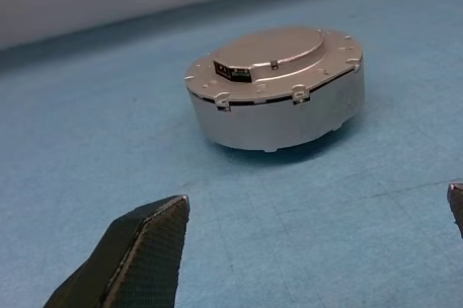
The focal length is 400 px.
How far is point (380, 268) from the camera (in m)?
0.147
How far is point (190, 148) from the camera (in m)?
0.232
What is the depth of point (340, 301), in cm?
14.0
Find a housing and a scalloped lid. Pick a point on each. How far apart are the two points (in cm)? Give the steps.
Housing: pixel (281, 111), depth ≈ 18.5 cm
Scalloped lid: pixel (276, 56), depth ≈ 19.5 cm
Offset in the image plane ≈ 2.9 cm
Depth offset = 19.5 - 18.5 = 1.0 cm
Straight-line distance = √(offset in the image plane² + depth offset²) = √(2.9² + 1.0²) = 3.1 cm
